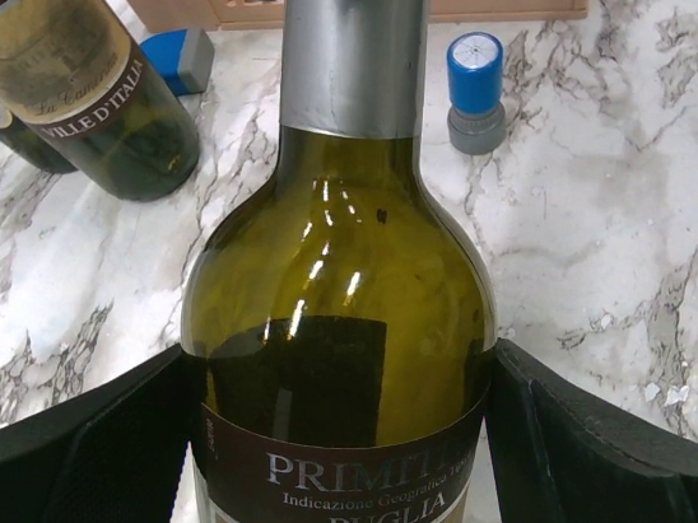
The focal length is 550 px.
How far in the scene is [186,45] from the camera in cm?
38.8

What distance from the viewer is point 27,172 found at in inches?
15.89

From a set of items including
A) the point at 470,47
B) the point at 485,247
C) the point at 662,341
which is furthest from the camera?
the point at 485,247

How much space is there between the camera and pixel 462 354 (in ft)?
0.36

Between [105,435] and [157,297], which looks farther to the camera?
[157,297]

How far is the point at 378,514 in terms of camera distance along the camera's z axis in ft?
0.35

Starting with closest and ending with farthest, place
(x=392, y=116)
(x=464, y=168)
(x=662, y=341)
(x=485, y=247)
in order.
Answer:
(x=392, y=116) → (x=662, y=341) → (x=485, y=247) → (x=464, y=168)

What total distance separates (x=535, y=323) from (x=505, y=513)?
0.16 meters

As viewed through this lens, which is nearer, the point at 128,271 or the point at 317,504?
the point at 317,504

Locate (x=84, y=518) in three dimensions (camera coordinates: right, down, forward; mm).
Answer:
(-40, 39, 83)

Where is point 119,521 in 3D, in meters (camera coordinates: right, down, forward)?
(-0.040, 0.045, 0.095)

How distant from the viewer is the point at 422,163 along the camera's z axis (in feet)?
1.07

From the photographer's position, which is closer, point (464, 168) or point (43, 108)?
point (43, 108)

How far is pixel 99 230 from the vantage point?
1.191 ft

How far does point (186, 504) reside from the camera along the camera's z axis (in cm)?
27.2

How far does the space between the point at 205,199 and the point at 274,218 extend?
0.847 ft

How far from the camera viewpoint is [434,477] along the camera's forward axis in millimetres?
111

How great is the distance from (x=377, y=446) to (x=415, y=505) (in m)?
0.02

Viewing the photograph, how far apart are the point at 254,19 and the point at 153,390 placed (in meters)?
0.35

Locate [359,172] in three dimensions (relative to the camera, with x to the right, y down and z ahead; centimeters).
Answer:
(0.2, -1.7, 10.4)

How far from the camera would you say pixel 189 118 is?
356 mm

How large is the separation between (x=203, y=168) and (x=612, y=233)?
25.0cm

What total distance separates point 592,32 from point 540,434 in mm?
317
